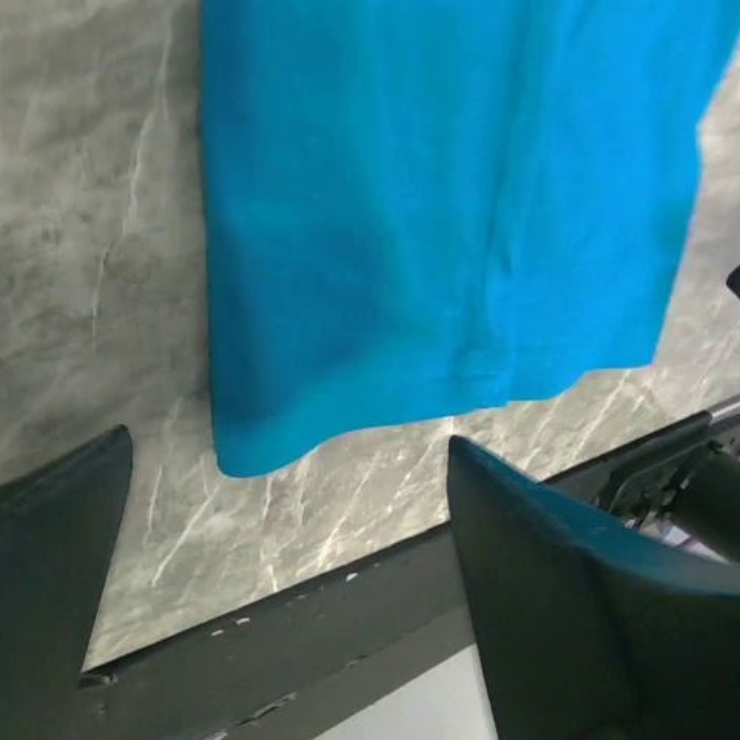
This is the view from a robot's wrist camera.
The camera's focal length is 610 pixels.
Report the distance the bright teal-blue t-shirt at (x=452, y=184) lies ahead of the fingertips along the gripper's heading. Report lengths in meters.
about 0.073 meters

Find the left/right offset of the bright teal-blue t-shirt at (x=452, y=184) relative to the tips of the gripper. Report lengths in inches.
1.8 inches right

